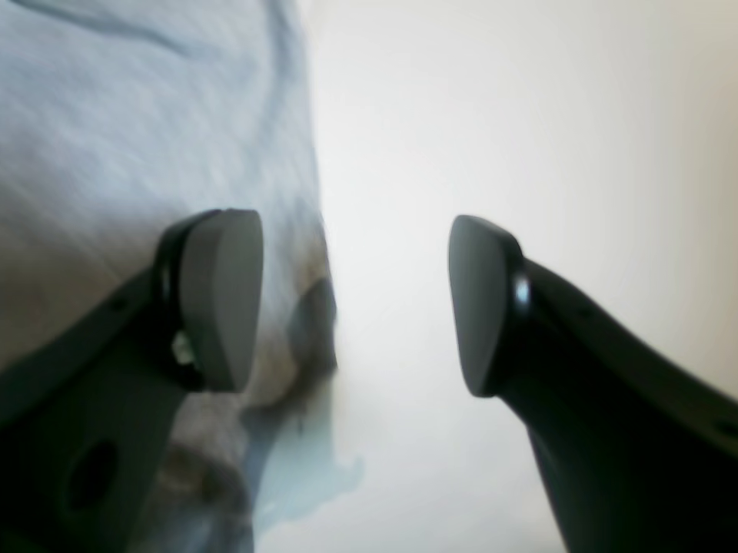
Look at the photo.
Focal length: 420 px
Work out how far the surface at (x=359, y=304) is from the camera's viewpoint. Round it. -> 20 centimeters
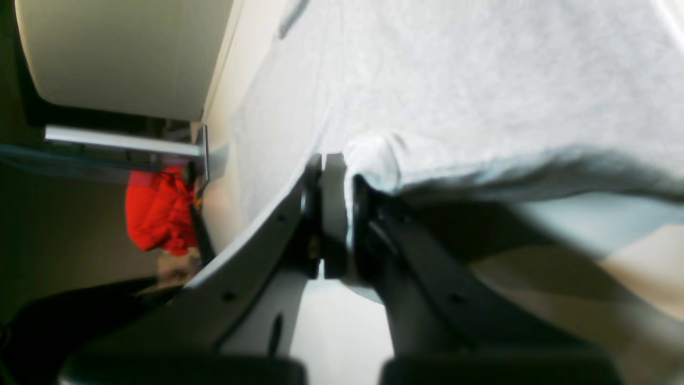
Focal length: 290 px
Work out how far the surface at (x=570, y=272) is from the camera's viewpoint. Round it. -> 15 centimeters
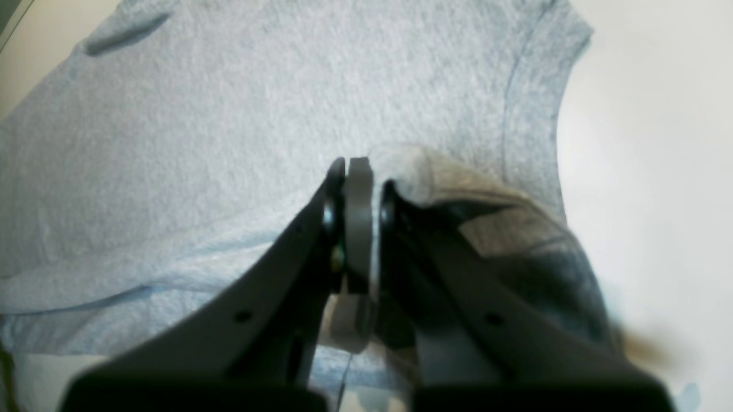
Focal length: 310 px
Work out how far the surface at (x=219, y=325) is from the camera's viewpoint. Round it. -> 5 centimeters
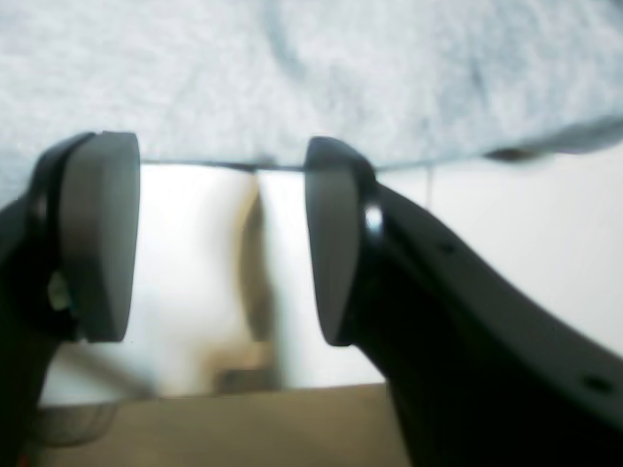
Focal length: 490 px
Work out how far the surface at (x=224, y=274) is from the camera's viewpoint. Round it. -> 14 centimeters
